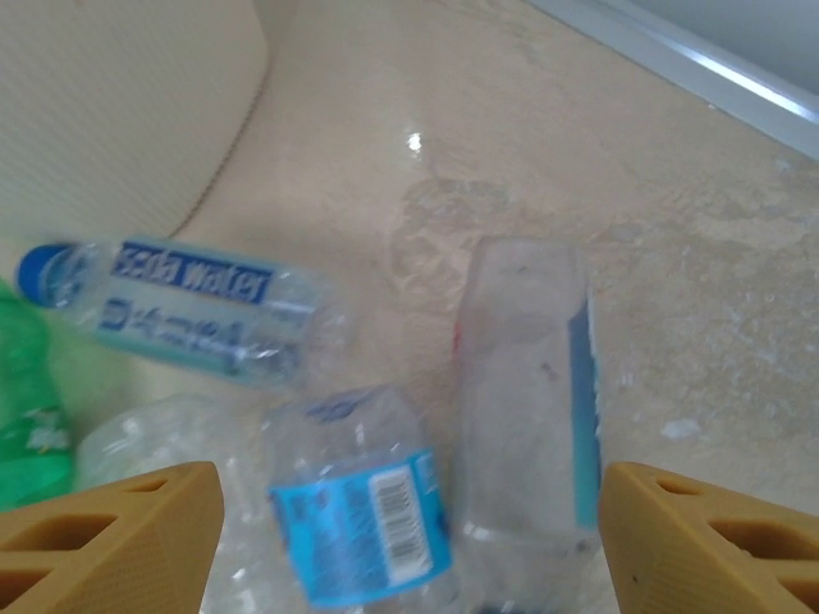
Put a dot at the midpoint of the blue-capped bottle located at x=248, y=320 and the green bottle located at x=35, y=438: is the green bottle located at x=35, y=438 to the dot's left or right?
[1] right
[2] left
[2] left
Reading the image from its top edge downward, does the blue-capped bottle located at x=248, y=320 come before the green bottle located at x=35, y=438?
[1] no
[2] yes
[2] yes
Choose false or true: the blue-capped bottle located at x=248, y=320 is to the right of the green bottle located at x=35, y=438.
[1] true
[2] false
[1] true
